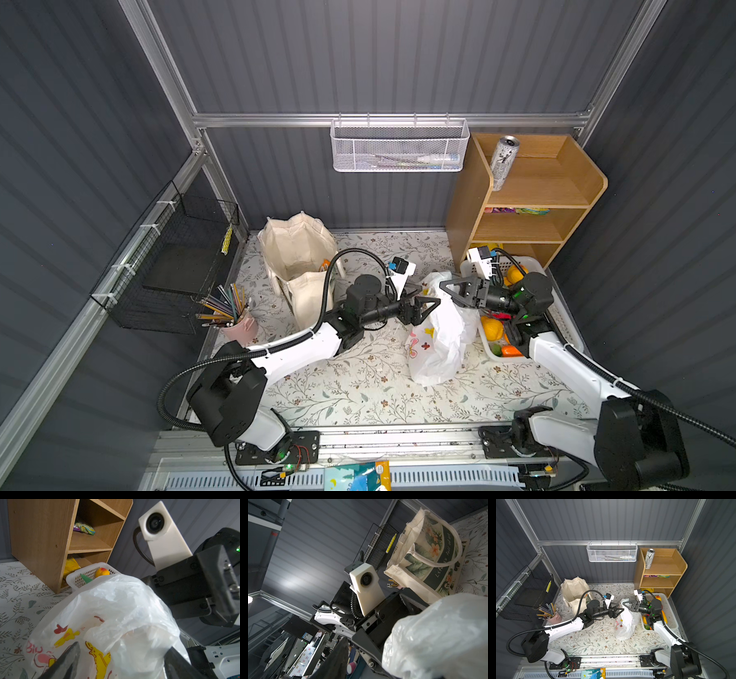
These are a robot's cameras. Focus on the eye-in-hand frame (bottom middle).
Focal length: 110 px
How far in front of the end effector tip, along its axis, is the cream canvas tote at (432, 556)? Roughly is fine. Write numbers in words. Twenty-nine centimetres
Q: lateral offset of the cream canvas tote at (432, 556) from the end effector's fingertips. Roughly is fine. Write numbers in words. Right nineteen centimetres
